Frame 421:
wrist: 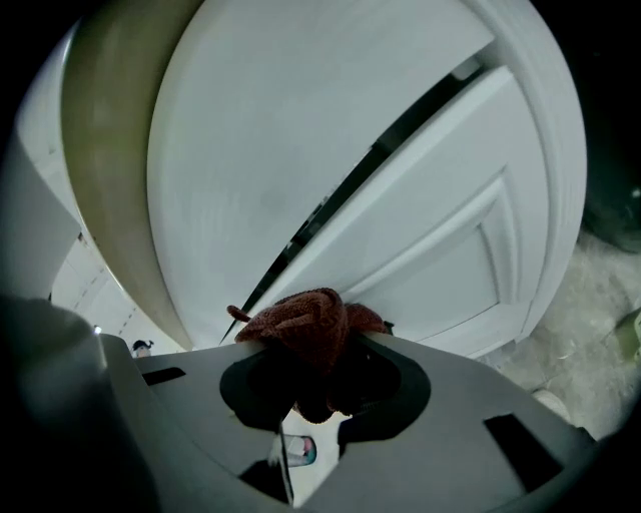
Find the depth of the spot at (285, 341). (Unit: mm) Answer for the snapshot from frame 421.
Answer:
79 mm
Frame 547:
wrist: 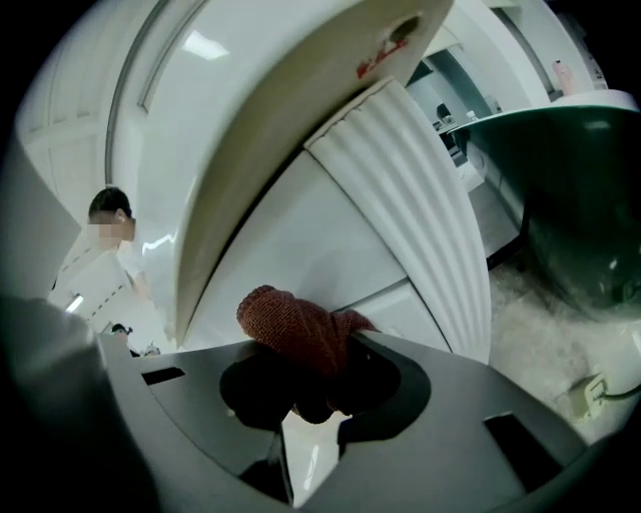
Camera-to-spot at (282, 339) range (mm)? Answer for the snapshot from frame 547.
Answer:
78 mm
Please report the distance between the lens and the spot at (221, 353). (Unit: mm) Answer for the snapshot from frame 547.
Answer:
58 mm
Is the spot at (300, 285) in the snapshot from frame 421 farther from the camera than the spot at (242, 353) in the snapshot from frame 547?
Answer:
yep
